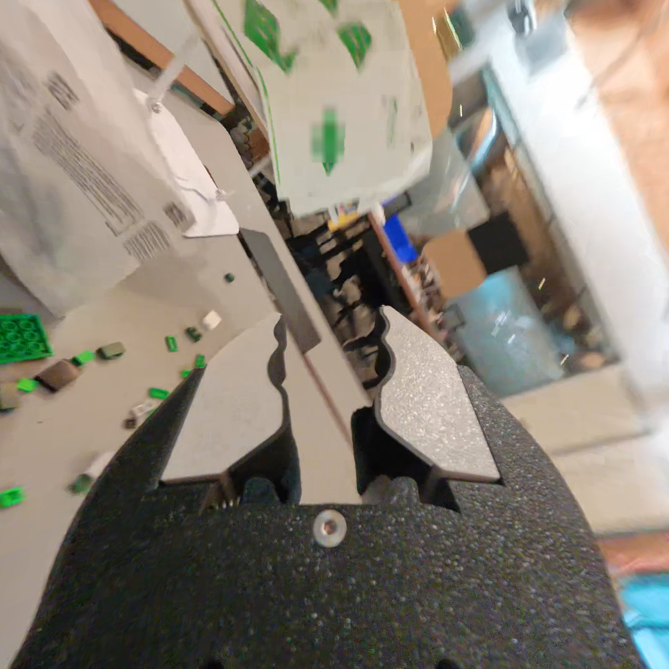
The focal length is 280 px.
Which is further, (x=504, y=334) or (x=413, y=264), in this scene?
(x=504, y=334)

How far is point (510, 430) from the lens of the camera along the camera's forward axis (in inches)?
2.82

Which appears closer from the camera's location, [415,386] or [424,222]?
[415,386]

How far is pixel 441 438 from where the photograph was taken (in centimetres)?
6.9

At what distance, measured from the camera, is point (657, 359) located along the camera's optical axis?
10.153 feet

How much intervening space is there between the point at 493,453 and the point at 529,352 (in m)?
4.27

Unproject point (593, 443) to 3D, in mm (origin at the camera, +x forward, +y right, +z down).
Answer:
(3540, 3267, 1369)

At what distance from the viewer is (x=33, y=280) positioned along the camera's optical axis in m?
0.20

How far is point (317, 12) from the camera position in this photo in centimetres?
31.0

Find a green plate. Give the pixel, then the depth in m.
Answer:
(21, 338), 0.190 m

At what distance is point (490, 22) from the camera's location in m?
2.88

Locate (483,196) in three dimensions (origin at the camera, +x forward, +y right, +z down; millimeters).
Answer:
(3405, 1807, -1676)

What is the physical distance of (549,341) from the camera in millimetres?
3460

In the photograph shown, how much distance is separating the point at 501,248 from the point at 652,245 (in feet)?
9.49

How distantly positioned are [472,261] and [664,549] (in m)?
3.48

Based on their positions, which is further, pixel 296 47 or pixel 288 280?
pixel 288 280

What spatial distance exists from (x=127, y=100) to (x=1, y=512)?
22.5cm

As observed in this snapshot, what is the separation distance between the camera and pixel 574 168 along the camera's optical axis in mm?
2961
